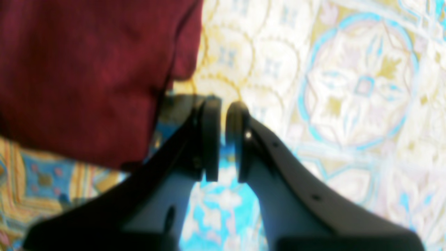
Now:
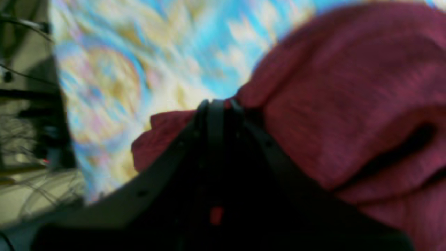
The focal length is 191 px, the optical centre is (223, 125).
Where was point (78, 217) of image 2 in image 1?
on the gripper
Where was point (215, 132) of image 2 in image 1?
moved
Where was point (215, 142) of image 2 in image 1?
moved
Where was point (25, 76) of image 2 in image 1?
out of view
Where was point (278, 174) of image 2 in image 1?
on the gripper
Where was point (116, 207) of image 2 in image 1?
on the gripper
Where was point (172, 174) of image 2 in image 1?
on the gripper
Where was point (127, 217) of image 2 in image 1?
on the gripper
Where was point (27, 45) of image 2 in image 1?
out of view
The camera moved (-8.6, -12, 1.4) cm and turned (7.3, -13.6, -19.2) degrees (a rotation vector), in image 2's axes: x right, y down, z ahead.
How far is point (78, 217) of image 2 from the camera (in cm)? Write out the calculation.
In image 1: it moves with the camera, so can't triangulate
Estimated depth ≈ 4.8 cm
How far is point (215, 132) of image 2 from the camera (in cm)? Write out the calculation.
In image 1: it moved, so can't triangulate
Estimated depth ≈ 9.4 cm
